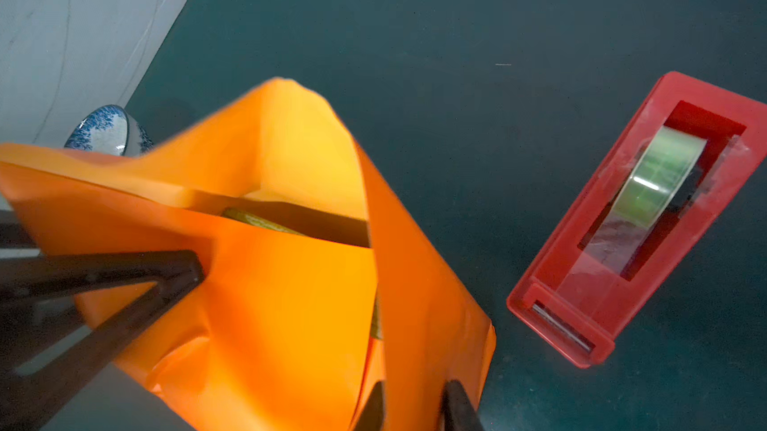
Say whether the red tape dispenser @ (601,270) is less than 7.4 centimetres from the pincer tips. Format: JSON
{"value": false}
